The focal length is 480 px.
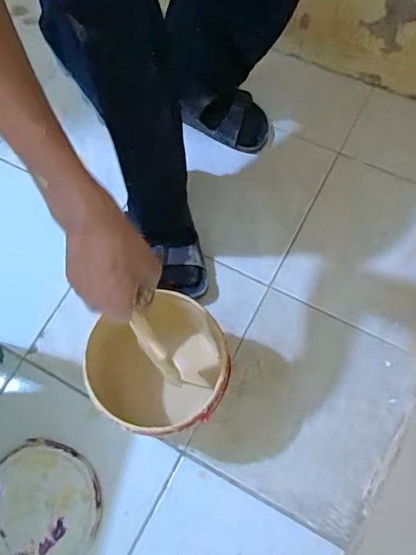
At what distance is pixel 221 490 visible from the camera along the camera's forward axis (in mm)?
693

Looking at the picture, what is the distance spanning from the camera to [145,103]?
61.7cm

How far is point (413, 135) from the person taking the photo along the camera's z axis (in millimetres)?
915

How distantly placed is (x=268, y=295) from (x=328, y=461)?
0.267 m

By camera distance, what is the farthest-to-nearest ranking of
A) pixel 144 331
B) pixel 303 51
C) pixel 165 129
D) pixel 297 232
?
pixel 303 51
pixel 297 232
pixel 165 129
pixel 144 331

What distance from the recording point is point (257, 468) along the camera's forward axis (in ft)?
2.309

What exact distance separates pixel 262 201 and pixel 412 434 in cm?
43.6

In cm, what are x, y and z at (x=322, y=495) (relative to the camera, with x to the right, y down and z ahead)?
(16.2, 31.0, 68.5)

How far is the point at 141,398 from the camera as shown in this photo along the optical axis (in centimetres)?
71.0

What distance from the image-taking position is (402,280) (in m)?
0.801

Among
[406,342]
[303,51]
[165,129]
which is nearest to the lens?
[165,129]

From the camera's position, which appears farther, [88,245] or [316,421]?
[316,421]

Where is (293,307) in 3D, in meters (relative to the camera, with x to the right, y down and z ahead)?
(0.140, 0.049, 0.792)

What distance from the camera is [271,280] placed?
0.805 m

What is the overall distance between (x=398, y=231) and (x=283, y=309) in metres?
0.236

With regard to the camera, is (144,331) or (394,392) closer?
(144,331)

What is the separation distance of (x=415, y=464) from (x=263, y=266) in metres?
0.363

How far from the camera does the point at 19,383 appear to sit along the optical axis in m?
0.728

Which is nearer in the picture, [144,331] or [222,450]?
[144,331]

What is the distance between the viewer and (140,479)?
2.273ft

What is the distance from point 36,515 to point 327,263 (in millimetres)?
595

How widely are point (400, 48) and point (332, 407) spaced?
641 mm

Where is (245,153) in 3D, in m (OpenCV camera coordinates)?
(0.069, -0.228, 0.888)
